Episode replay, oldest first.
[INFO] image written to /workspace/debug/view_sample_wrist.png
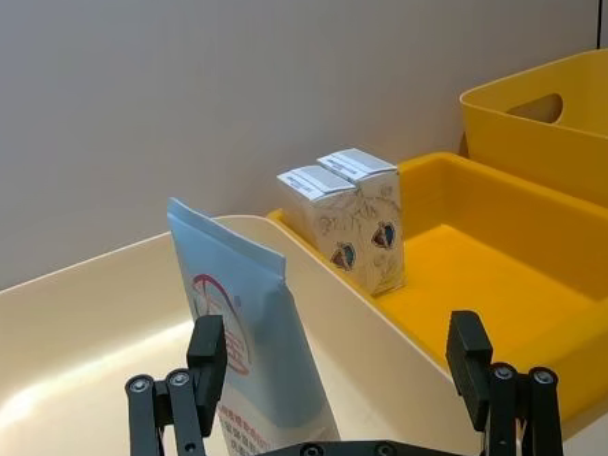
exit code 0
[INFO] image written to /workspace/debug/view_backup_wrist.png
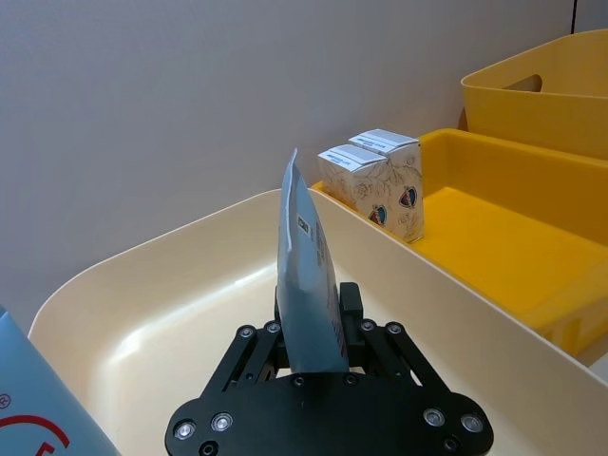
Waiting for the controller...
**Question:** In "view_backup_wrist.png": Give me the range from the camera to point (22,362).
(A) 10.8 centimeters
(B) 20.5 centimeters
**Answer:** A

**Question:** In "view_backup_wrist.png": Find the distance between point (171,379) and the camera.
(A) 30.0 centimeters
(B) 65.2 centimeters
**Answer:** A

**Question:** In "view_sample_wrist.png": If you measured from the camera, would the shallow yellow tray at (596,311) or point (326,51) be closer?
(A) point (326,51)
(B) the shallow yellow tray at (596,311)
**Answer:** B

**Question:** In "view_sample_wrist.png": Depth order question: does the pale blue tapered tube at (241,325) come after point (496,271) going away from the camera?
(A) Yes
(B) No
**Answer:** B

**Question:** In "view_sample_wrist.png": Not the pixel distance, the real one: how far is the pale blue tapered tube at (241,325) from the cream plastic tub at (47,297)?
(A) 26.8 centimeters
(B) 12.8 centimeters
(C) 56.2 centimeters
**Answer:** A

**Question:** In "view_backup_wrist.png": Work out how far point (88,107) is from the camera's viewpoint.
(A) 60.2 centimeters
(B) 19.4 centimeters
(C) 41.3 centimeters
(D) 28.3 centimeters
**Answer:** D

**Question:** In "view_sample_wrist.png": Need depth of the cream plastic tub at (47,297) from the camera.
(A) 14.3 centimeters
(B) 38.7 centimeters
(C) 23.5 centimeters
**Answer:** B

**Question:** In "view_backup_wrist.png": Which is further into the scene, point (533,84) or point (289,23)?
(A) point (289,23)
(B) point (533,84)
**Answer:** B

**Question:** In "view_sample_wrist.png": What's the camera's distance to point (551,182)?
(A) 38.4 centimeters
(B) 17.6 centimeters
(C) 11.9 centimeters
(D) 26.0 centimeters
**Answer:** A

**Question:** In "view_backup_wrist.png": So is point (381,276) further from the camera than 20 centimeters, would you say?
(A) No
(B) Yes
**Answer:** B

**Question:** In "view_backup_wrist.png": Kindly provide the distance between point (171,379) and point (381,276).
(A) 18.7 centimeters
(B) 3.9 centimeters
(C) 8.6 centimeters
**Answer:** A

